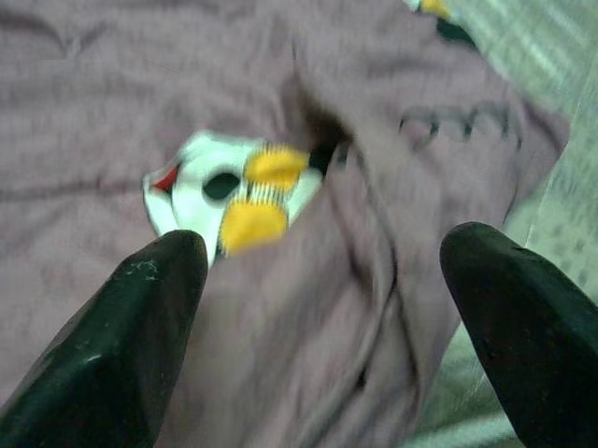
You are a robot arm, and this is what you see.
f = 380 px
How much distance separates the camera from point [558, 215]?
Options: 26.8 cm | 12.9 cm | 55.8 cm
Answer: 26.8 cm
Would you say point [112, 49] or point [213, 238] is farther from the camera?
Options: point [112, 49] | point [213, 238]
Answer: point [112, 49]
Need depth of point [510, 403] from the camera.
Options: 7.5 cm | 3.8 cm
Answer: 7.5 cm
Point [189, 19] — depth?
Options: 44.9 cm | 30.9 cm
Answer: 30.9 cm
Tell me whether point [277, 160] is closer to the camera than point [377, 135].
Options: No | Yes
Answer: No
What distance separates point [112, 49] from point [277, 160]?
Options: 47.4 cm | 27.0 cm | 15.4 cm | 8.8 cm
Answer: 15.4 cm
